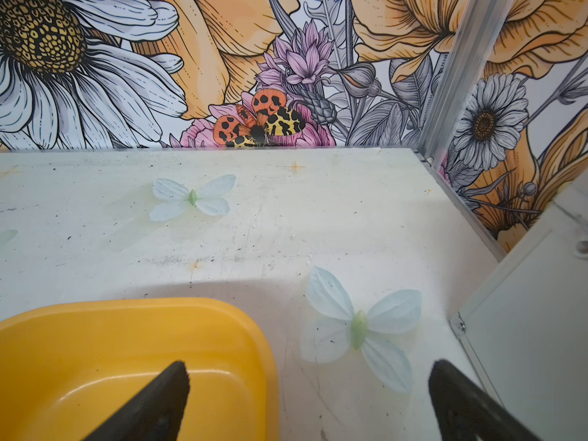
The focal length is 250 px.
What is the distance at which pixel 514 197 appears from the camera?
305 millimetres

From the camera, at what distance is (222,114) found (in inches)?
16.36

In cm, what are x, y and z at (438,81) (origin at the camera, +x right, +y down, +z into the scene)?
(23.7, -21.1, 39.8)

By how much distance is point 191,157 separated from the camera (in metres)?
0.38

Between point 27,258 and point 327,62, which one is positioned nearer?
point 27,258

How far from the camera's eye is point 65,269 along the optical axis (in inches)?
9.46

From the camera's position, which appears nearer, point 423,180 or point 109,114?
point 423,180

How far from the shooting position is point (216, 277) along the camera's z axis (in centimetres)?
23.3

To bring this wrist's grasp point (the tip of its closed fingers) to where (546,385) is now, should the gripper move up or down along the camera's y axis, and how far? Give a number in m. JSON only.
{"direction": "down", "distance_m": 0.029}

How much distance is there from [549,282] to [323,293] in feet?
0.49

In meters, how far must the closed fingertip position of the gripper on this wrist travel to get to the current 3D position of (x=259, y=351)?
0.04

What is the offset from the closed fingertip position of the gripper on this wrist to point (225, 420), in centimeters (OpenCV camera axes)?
(-4.7, 6.1, 5.8)

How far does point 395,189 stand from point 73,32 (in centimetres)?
45.4

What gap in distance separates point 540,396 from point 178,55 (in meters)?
0.48

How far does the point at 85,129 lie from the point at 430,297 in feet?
1.75

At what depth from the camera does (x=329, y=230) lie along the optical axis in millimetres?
275

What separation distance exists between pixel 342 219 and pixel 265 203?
0.318 feet

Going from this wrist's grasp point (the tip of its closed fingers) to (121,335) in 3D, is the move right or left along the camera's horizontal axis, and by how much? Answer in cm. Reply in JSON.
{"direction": "left", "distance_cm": 10.7}

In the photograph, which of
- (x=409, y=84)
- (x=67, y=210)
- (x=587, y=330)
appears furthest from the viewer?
(x=409, y=84)

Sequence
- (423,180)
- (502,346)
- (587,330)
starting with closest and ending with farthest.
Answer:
(587,330) < (502,346) < (423,180)

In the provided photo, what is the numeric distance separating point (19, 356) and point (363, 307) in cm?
21.9

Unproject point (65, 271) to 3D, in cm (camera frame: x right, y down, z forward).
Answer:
(-20.8, 4.4, 23.9)

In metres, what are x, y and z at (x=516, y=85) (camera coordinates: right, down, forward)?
(0.281, -0.158, 0.300)

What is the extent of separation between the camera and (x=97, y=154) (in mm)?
388

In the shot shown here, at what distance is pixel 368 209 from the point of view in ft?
0.99

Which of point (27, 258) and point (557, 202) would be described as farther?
point (27, 258)

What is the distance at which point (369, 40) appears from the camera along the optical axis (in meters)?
0.36
